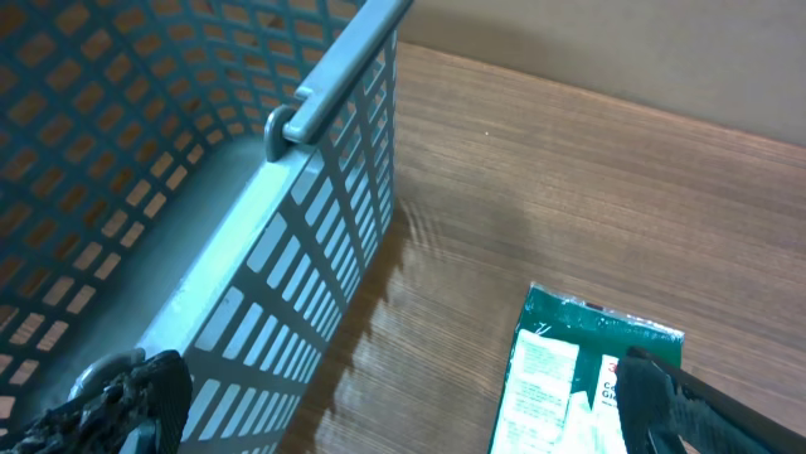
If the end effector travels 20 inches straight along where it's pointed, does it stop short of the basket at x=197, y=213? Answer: Nope.
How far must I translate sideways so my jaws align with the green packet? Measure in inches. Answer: 5.9 inches to the right.
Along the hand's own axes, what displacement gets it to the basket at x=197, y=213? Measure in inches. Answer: 8.7 inches to the left, 4.1 inches down and 12.8 inches forward.
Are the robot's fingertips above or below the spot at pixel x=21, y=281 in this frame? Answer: Below.
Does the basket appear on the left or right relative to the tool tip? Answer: Left.
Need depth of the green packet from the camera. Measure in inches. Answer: Approximately 14.1 inches.
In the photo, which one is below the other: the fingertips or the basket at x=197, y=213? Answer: The fingertips.
